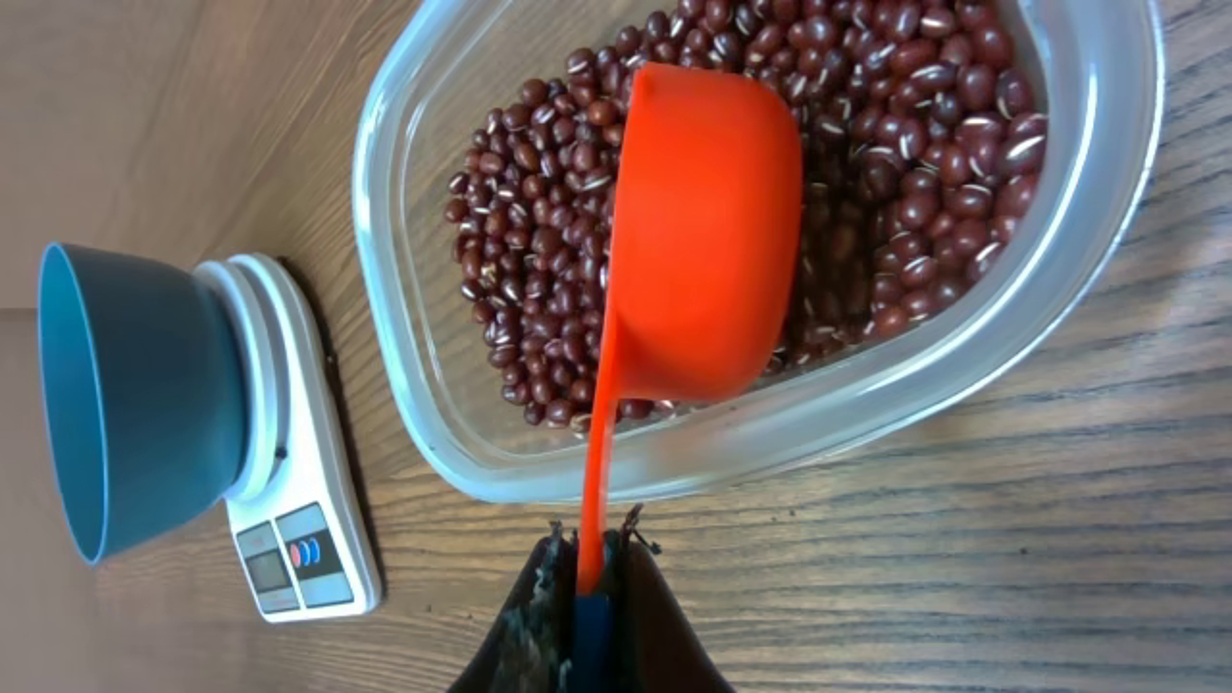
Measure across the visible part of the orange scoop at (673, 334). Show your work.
Actual size ≈ 2.9 cm
Opposite edges: (605, 327), (772, 345)
Size in the image = √((772 − 605)² + (345 − 327)²) = 168 px
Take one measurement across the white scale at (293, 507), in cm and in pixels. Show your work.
Actual size ≈ 20.7 cm
Opposite edges: (231, 258), (321, 617)
Size in the image = √((321 − 231)² + (617 − 258)²) = 370 px
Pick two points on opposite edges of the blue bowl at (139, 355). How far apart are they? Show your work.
Actual size ≈ 13.9 cm
Opposite edges: (128, 256), (159, 533)
Size in the image = √((159 − 128)² + (533 − 256)²) = 279 px
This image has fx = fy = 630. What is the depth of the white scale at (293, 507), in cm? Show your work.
Distance = focal length × actual size / size in the image = 630 × 20.7 / 370 = 35.2 cm
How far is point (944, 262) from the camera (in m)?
0.111
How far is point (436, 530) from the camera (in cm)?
29.0
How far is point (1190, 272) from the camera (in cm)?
11.6
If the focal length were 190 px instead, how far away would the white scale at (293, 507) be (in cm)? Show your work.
Distance = focal length × actual size / size in the image = 190 × 20.7 / 370 = 10.6 cm
